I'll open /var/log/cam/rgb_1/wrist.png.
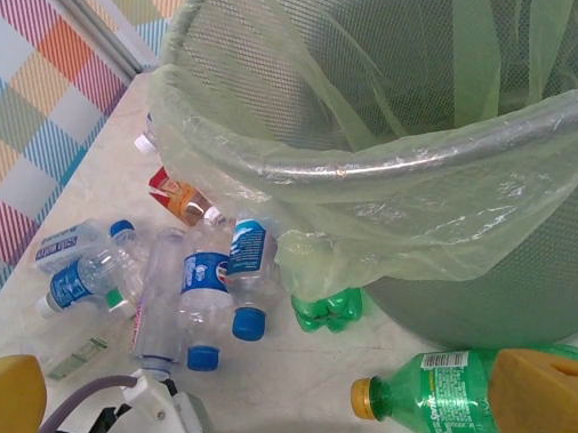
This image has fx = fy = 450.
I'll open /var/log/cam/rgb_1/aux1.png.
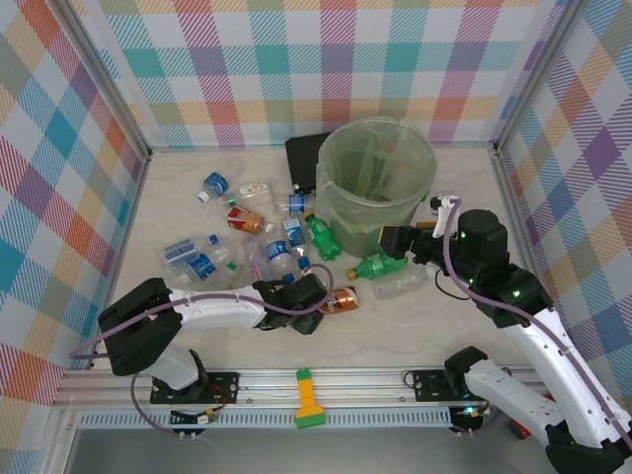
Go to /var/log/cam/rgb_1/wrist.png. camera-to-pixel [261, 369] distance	17.1 in.
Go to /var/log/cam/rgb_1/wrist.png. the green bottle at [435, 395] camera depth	12.0 in.
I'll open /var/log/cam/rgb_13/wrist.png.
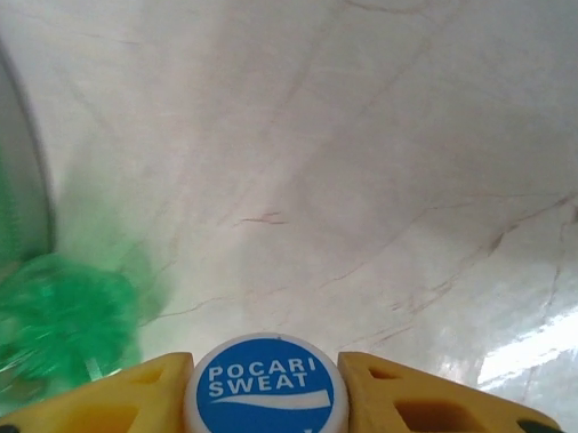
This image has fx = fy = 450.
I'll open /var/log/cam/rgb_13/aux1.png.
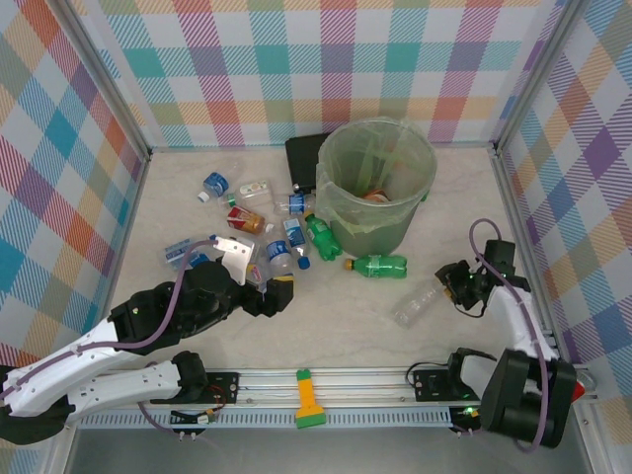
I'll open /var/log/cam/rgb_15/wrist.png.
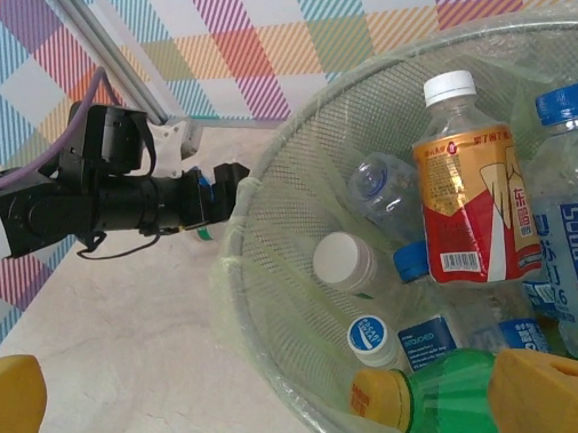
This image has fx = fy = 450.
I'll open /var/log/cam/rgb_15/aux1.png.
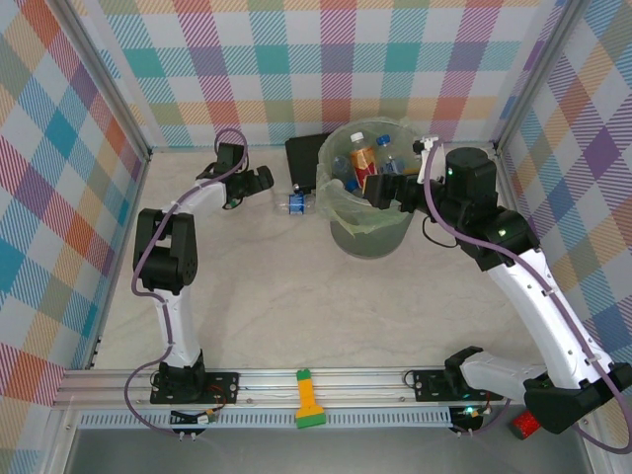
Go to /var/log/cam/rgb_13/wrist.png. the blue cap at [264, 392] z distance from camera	3.0 in.
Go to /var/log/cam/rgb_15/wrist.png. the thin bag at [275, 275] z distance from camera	10.5 in.
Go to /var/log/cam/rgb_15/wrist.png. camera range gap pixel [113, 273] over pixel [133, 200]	10.2 in.
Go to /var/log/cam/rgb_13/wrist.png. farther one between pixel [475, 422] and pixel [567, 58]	Pixel [567, 58].
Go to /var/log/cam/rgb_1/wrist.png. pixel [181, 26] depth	10.1 in.
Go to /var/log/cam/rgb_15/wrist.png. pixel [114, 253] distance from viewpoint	28.5 in.
